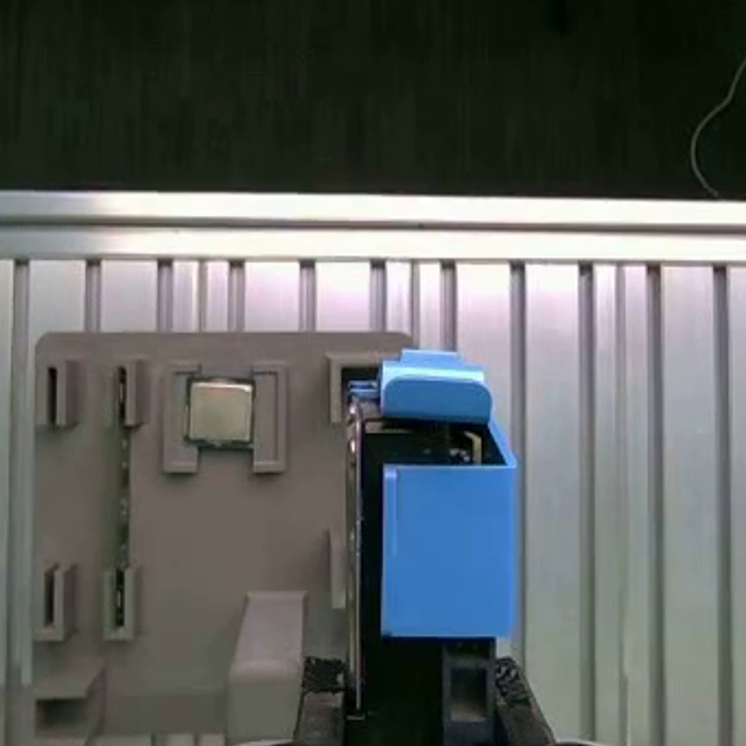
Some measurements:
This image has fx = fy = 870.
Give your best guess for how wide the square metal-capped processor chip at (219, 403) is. 3.5 centimeters
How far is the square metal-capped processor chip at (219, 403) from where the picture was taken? 45.9 centimeters
